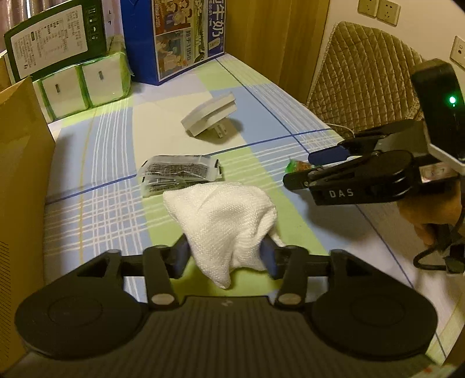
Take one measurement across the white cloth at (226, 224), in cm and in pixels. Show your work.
Actual size ≈ 6.4 cm
Edges: (189, 244), (271, 200)
Size in pixels = √((271 - 189)² + (244 - 200)²) = 93 px
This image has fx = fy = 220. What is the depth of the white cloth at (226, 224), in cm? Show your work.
Distance = focal length × actual size / size in pixels = 220 × 6.4 / 93 = 15.1 cm
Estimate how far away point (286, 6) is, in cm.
54.4
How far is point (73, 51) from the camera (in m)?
0.254
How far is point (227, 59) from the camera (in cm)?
53.3
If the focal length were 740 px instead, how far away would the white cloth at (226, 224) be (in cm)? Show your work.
Distance = focal length × actual size / size in pixels = 740 × 6.4 / 93 = 50.9 cm
